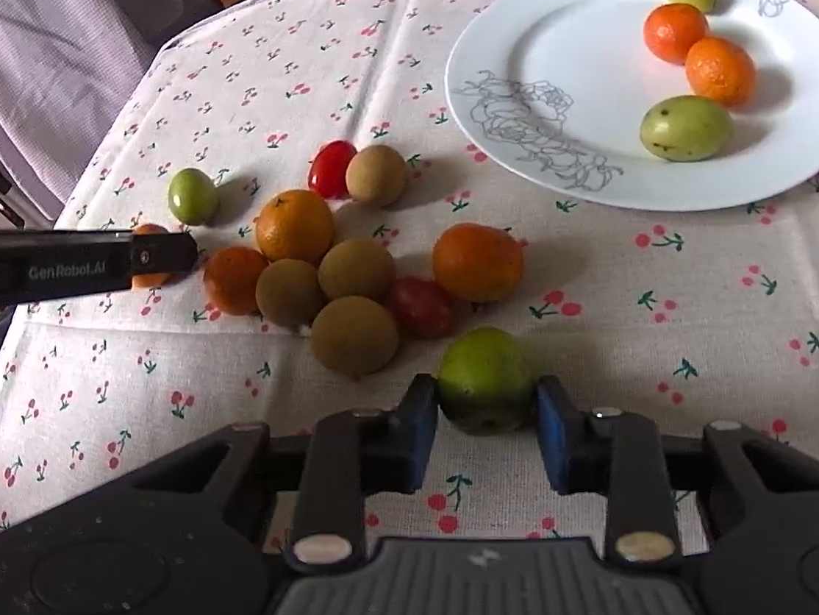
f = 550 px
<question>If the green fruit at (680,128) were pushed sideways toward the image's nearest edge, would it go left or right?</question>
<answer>right</answer>
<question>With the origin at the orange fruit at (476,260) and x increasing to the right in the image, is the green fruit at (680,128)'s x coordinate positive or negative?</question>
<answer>positive</answer>
